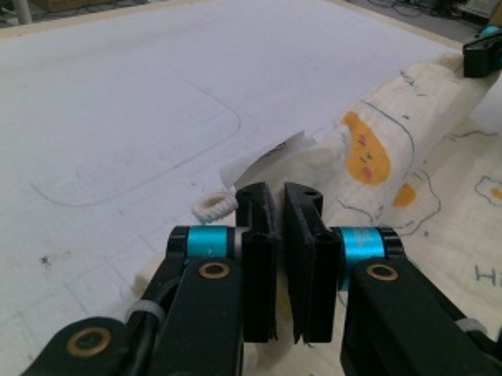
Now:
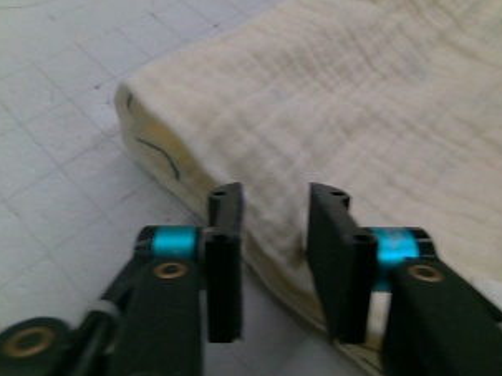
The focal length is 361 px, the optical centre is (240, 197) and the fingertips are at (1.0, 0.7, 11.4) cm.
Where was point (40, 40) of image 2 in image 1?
[112, 235]
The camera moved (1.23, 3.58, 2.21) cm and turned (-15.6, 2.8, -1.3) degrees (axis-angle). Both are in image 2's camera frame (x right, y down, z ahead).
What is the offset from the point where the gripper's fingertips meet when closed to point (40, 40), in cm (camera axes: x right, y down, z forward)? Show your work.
Same point in image 1: (112, 235)
Lens distortion: small
Corrected for the turn = (112, 235) rotated by (15.6, -2.8, 1.3) degrees = (91, 133)
Disparity in y = 133 - 40 = 93 px
Pixels from centre = 133 - 197 = -64 px
Depth = (focal length · move down - pixels from centre · move ahead) / disparity = (361 · 3.58 - (-64) · 2.21) / 93 = (1292.38 - (-141.44)) / 93 = 1433.82 / 93 = 15.4 cm
Right of the camera = (x - centre x) · depth / focal length = (40 - 240) · 15.4 / 361 = -8.5 cm
Down from the camera = (y - centre y) · depth / focal length = (40 - 197) · 15.4 / 361 = -6.7 cm
From the fingertips = (right, down, depth) - fingertips = (-8.5, -6.7, 15.4) - (1.0, 0.7, 11.4) = (-9.5, -7.4, 4.0) cm
Between the fingers? no
